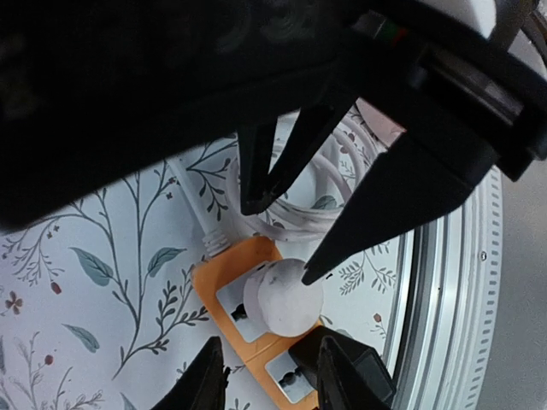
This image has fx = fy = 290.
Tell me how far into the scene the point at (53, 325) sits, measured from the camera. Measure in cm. 13.4 centimetres
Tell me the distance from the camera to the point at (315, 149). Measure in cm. 12.9 centimetres
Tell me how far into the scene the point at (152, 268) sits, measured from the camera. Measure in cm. 16.0 centimetres
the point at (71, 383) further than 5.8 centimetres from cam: yes
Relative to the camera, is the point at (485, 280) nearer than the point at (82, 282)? no
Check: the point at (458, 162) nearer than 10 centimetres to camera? yes
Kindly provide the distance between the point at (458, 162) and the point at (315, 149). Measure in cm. 8.2 centimetres
